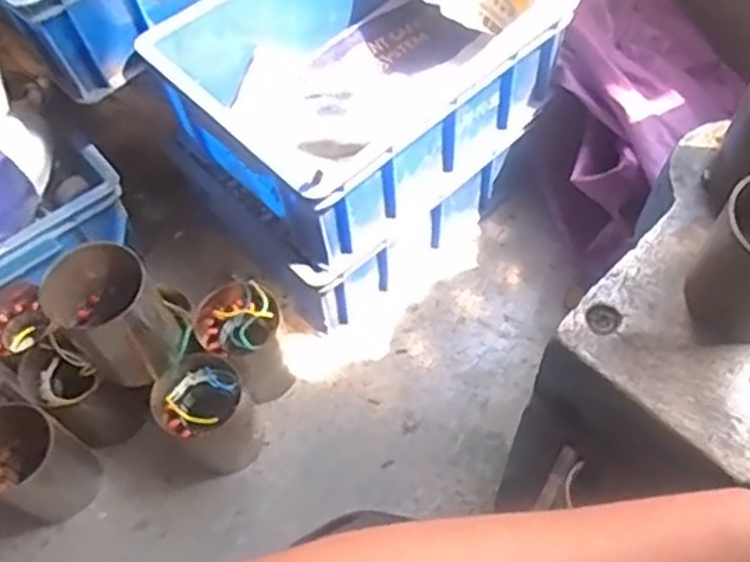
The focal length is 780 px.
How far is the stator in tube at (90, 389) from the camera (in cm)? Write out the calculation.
Endpoints: (23, 352), (137, 433)
Real size ≈ 15.3 cm
Apparent size = √((137 - 23)² + (433 - 352)²) = 140 px
Distance from the camera = focal length · real size / apparent size = 780 · 15.3 / 140 = 85.2 cm
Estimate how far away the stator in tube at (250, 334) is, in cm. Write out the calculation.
Endpoints: (206, 295), (293, 385)
Real size ≈ 14.5 cm
Apparent size = √((293 - 206)² + (385 - 295)²) = 125 px
Distance from the camera = focal length · real size / apparent size = 780 · 14.5 / 125 = 90.5 cm
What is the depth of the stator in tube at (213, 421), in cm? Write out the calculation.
Endpoints: (170, 368), (253, 462)
Real size ≈ 13.8 cm
Apparent size = √((253 - 170)² + (462 - 368)²) = 125 px
Distance from the camera = focal length · real size / apparent size = 780 · 13.8 / 125 = 86.1 cm
